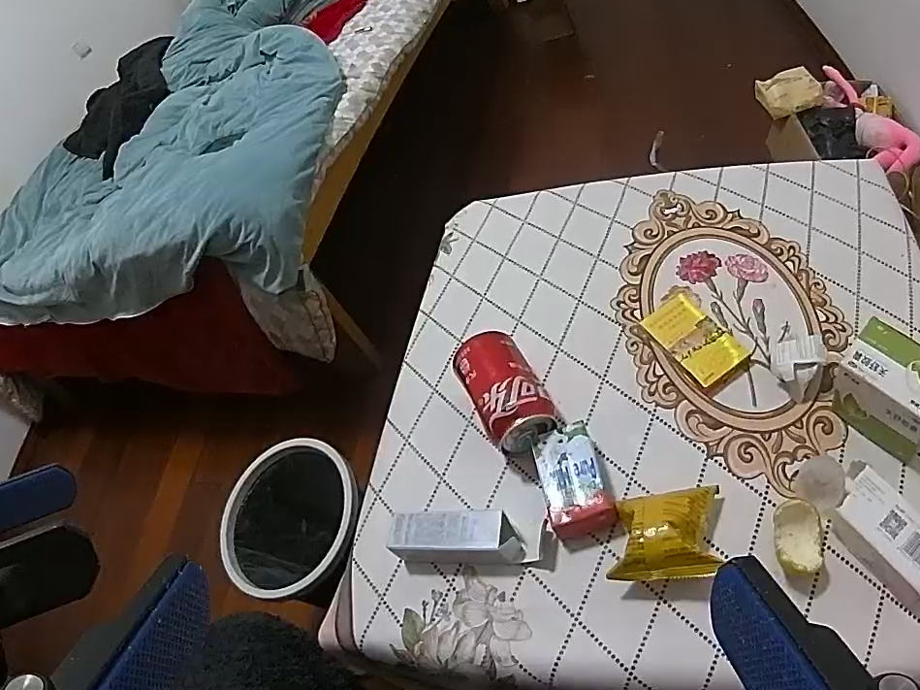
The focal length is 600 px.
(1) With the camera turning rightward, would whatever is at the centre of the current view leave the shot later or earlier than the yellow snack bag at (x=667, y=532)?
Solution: earlier
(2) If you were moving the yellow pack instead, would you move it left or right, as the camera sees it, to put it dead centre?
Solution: left
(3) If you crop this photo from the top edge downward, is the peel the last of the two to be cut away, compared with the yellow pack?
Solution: yes
